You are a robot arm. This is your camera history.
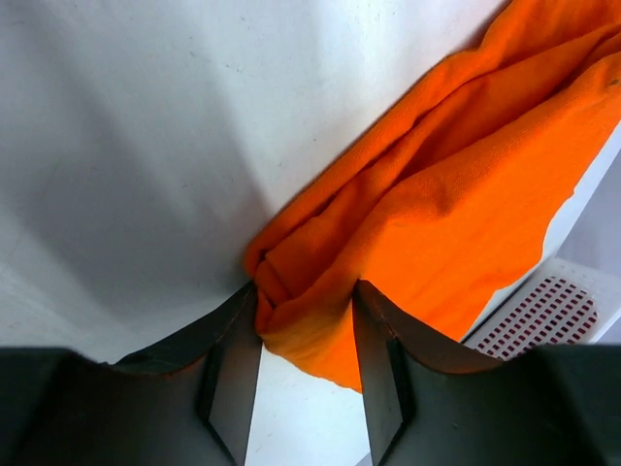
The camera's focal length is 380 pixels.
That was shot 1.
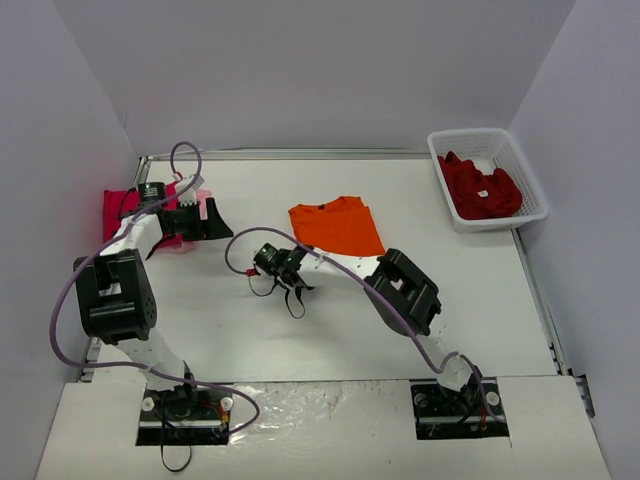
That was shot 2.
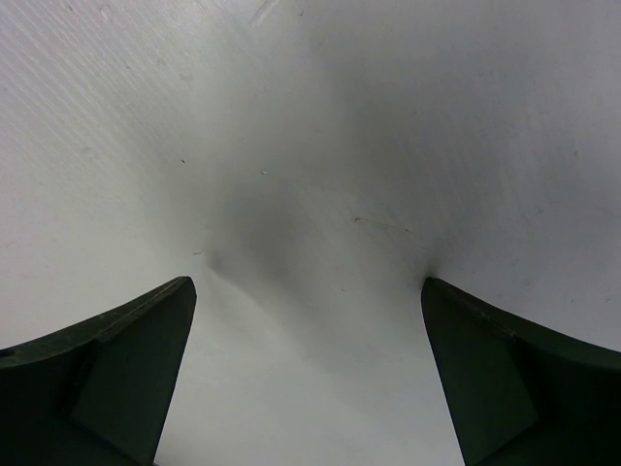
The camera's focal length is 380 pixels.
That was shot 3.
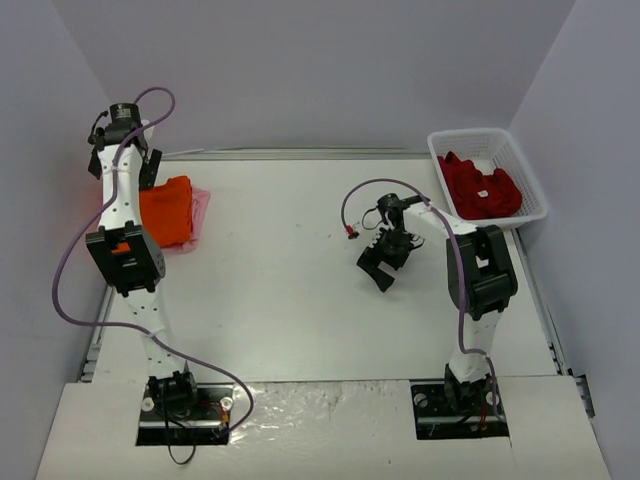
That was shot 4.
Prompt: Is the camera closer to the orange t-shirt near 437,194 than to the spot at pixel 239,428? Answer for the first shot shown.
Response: no

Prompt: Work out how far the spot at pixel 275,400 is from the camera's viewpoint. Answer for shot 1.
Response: 23.7 centimeters

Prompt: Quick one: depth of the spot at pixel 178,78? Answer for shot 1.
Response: 8.5 centimeters

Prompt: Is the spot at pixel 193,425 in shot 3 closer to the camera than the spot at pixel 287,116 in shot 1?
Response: no

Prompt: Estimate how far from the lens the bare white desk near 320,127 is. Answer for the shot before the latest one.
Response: 11.5 centimeters

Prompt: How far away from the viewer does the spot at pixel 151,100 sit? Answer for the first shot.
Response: 8.5 centimeters

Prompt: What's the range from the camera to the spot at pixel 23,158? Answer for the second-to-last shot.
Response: 13.9 centimeters

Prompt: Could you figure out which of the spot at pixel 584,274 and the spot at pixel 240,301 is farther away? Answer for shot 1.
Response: the spot at pixel 584,274

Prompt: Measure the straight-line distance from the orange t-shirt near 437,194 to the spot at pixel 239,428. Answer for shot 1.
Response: 9.6 centimeters

